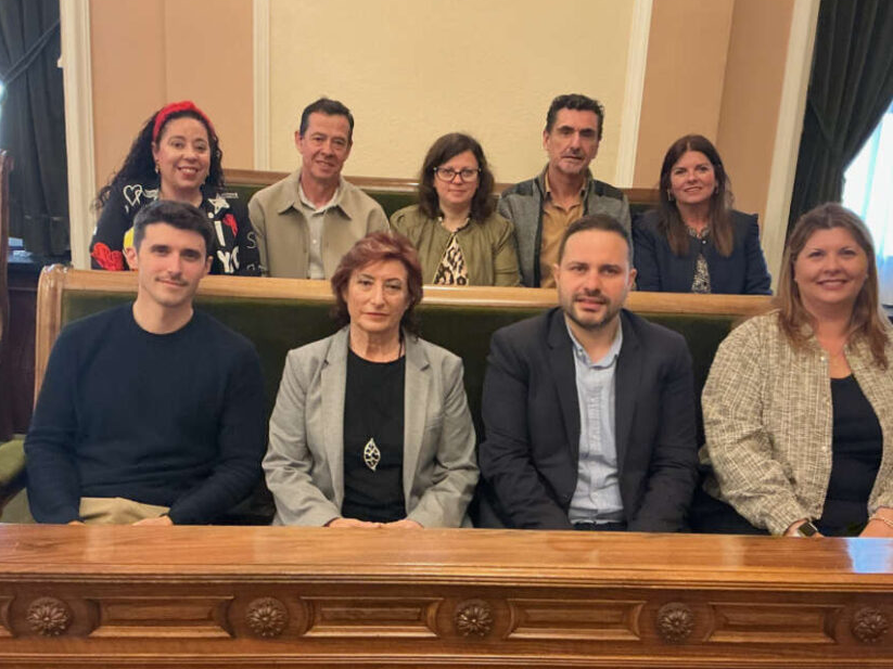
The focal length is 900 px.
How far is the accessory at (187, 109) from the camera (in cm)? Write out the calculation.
Endpoints: (152, 132), (214, 127)
Real size ≈ 18.2 cm
Apparent size = √((214 - 152)² + (132 - 127)²) = 62 px
Distance = focal length · real size / apparent size = 900 · 18.2 / 62 = 264.2 cm
